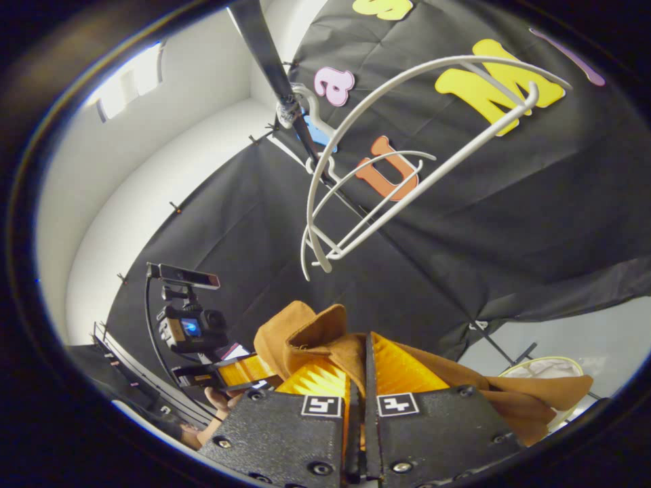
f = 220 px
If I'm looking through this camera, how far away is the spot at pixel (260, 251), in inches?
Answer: around 42.3 inches
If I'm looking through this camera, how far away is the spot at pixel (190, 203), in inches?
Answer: around 39.7 inches
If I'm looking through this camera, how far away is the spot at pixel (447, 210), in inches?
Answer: around 30.3 inches
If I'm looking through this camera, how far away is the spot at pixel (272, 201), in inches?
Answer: around 43.5 inches
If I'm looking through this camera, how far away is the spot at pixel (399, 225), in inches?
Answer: around 40.1 inches
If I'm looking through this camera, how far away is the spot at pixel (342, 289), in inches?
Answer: around 43.9 inches
